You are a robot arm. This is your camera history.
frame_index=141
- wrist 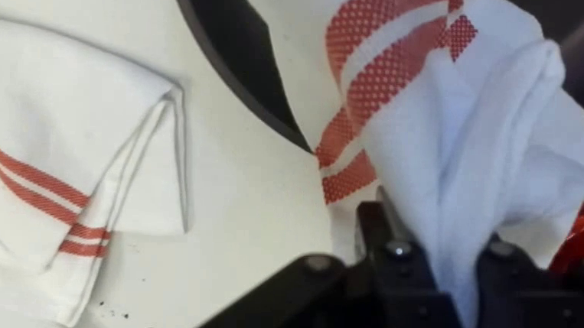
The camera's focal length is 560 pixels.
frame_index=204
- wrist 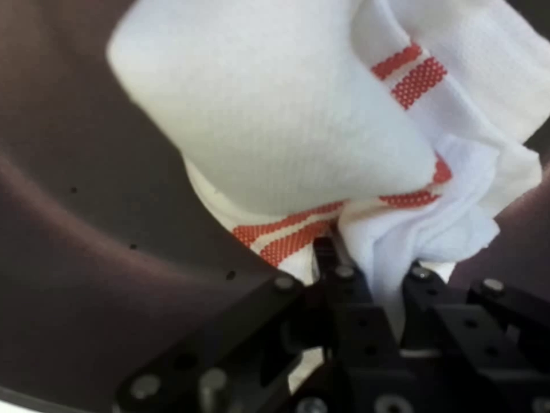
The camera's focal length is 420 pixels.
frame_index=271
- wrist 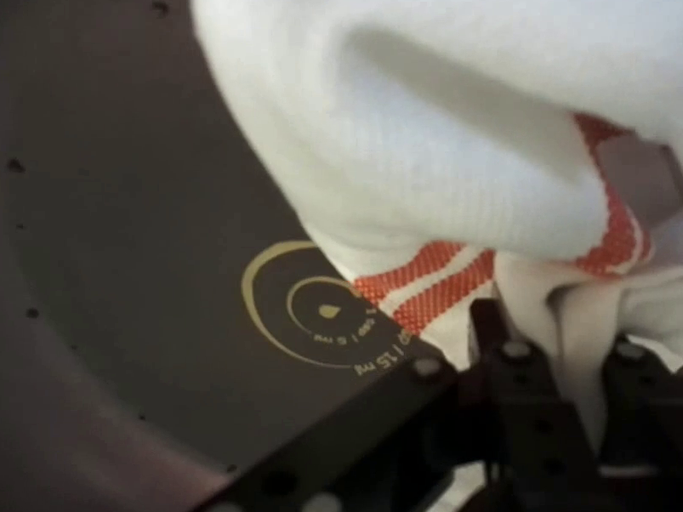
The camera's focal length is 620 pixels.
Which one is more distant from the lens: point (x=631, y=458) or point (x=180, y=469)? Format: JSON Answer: {"answer": "point (x=180, y=469)"}
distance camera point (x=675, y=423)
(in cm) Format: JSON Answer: {"answer_cm": 9.4}
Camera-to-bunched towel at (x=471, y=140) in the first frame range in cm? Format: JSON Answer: {"answer_cm": 14.9}
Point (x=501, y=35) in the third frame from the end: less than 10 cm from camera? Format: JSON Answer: {"answer": false}
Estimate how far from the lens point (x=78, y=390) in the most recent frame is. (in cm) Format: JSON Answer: {"answer_cm": 28.0}
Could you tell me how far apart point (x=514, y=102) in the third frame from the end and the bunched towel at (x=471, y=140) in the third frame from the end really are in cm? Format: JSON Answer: {"answer_cm": 2.2}
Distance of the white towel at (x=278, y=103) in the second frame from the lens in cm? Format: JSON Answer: {"answer_cm": 11.9}
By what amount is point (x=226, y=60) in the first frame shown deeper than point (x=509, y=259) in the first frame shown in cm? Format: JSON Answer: {"answer_cm": 19.2}
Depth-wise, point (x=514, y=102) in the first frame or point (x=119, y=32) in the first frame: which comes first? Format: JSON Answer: {"answer": "point (x=514, y=102) in the first frame"}
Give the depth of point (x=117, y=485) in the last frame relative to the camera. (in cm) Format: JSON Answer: {"answer_cm": 29.8}
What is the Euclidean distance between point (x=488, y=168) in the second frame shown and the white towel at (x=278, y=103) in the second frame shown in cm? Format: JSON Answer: {"answer_cm": 7.3}
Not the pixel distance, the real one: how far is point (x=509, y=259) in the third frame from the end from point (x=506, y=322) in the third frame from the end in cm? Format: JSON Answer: {"answer_cm": 2.1}
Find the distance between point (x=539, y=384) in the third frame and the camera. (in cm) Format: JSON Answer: {"answer_cm": 11.4}
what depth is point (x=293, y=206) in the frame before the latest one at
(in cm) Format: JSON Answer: {"answer_cm": 14.4}
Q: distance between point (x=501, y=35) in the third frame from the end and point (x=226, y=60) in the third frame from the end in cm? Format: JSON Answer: {"answer_cm": 17.2}
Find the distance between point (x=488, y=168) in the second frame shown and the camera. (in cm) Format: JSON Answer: {"answer_cm": 13.6}
